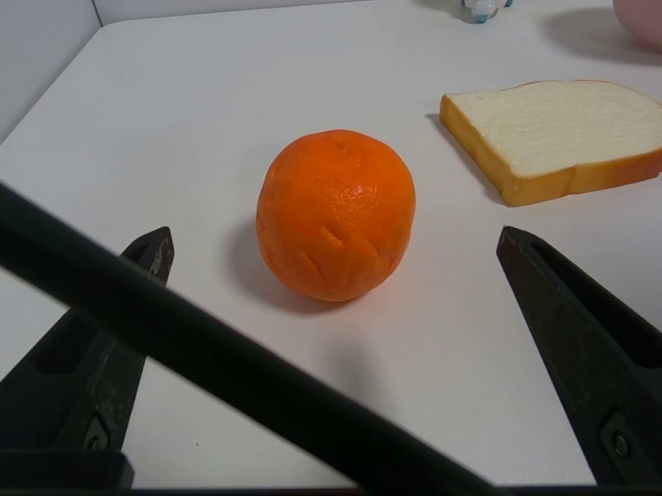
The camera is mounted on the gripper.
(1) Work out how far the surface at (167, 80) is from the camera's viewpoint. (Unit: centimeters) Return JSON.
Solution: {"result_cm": 41.3}
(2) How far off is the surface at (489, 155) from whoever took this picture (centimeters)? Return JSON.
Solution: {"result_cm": 28.0}
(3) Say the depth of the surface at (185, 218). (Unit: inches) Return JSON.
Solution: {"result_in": 10.6}
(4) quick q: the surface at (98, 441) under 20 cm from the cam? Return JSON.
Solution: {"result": true}
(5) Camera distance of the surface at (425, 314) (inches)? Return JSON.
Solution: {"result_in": 8.4}
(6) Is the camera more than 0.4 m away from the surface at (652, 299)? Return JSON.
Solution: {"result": false}
